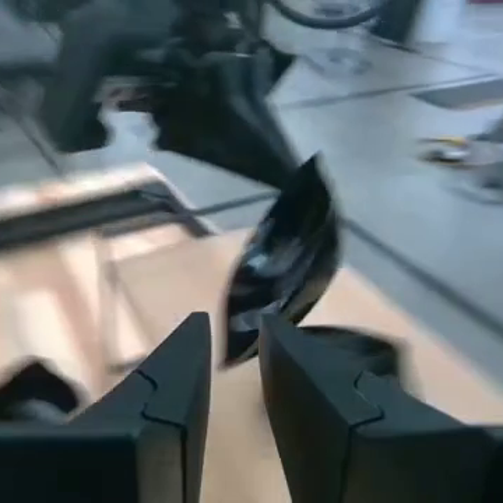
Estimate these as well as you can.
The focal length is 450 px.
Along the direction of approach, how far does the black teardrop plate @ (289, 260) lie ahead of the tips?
Roughly 0.096 m.
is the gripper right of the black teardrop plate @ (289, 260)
No.
